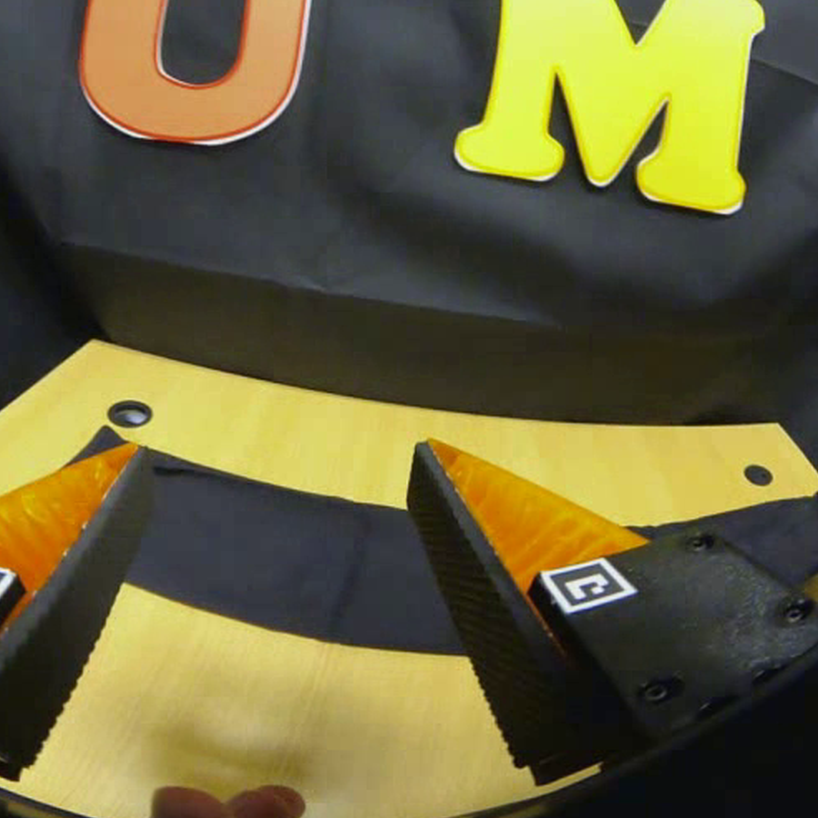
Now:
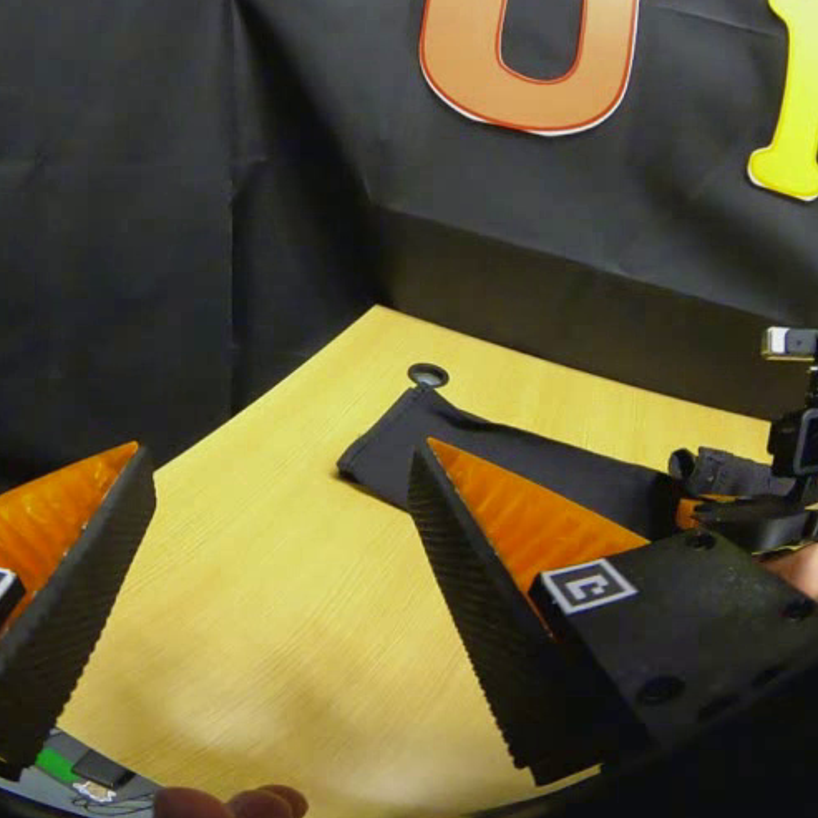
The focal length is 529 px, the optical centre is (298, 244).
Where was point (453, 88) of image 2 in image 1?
[113, 105]
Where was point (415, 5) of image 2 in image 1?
[77, 20]
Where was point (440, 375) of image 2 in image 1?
[145, 412]
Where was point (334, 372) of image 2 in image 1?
[31, 417]
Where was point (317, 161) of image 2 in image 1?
[1, 197]
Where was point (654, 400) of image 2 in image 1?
[403, 415]
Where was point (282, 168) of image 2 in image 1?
out of view
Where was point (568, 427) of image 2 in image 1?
[278, 461]
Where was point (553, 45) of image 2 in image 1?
[217, 42]
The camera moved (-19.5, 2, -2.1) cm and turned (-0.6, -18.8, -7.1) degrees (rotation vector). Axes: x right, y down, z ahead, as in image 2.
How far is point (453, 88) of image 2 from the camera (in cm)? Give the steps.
In image 1: (113, 105)
Lens distortion: too large to triangulate
Depth: about 63.9 cm
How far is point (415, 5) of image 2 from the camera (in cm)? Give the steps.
In image 1: (77, 20)
Lens distortion: too large to triangulate
Depth: about 64.0 cm
